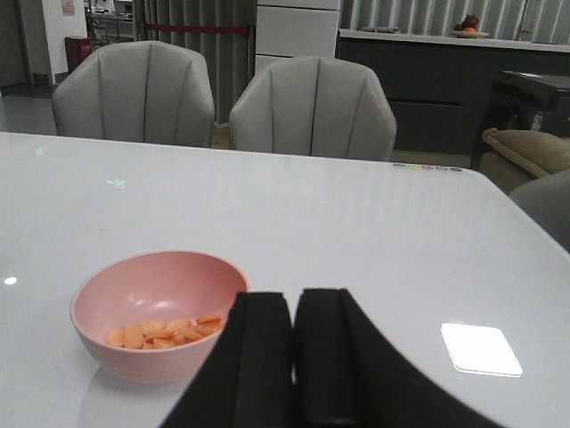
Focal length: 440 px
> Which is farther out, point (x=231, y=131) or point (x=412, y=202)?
point (x=231, y=131)
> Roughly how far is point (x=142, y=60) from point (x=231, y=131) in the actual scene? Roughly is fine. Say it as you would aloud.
thirty-nine centimetres
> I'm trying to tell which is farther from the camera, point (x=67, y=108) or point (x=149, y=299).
point (x=67, y=108)
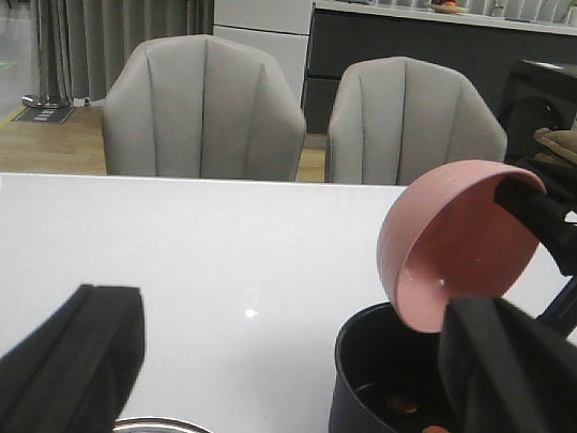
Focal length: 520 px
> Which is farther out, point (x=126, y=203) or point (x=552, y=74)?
point (x=552, y=74)
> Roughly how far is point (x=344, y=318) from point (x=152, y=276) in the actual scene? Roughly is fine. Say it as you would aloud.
twenty-three centimetres
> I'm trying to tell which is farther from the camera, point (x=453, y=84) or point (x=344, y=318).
point (x=453, y=84)
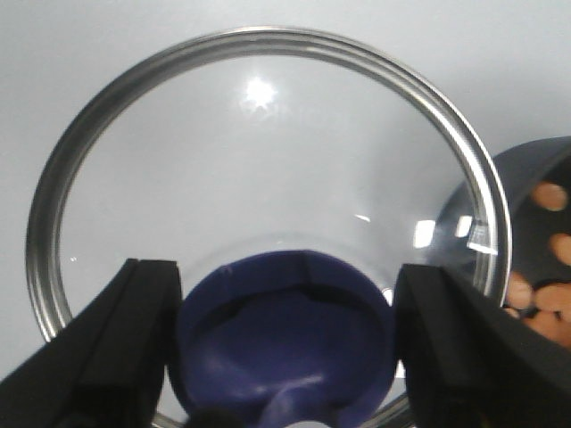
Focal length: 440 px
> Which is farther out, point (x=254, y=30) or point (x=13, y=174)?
point (x=13, y=174)
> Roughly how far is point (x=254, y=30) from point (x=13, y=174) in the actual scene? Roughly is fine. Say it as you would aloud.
twenty-one centimetres
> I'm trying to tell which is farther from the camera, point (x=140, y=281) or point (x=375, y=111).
point (x=375, y=111)
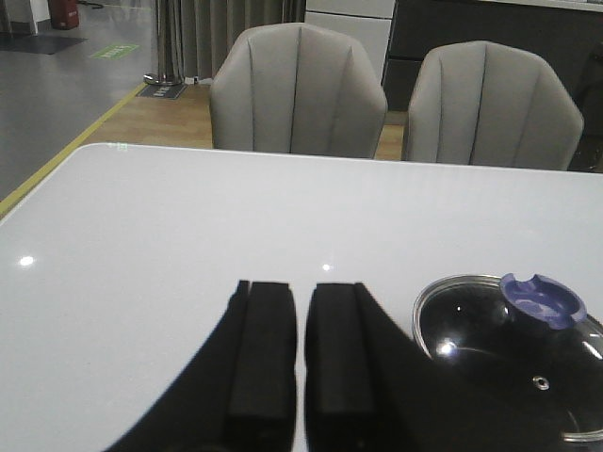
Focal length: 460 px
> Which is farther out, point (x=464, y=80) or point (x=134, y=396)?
point (x=464, y=80)
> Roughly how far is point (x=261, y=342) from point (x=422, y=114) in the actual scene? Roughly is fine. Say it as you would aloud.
one hundred twenty centimetres
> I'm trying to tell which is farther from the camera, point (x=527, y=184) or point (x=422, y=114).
point (x=422, y=114)
